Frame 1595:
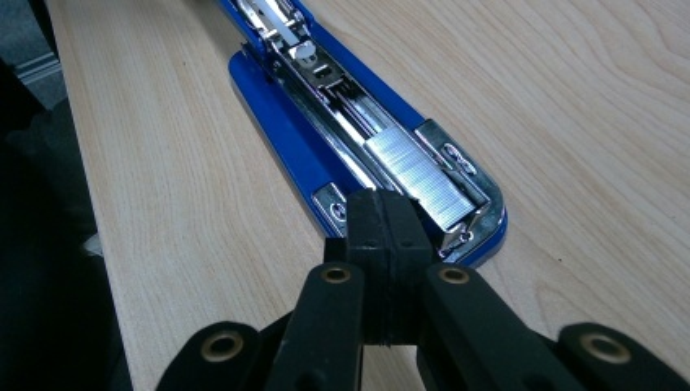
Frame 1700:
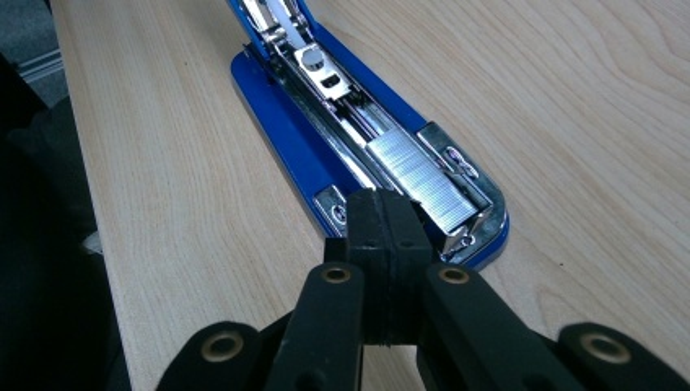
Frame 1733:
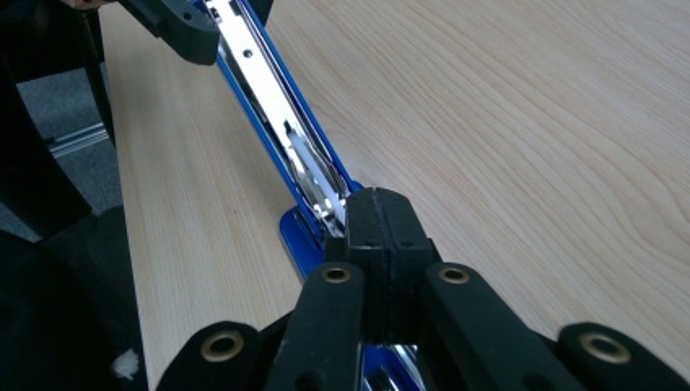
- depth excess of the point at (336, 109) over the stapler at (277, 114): 3 inches
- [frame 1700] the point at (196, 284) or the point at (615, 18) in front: the point at (196, 284)
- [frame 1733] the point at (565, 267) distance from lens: 6 inches
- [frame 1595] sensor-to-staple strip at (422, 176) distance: 4 inches
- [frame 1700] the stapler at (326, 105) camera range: 5 inches
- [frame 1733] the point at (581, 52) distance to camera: 10 inches
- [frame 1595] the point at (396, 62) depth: 6 inches
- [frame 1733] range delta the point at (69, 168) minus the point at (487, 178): 37 inches
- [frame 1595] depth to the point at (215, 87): 7 inches
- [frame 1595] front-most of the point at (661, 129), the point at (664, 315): the point at (664, 315)
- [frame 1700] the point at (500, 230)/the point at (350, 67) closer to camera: the point at (500, 230)
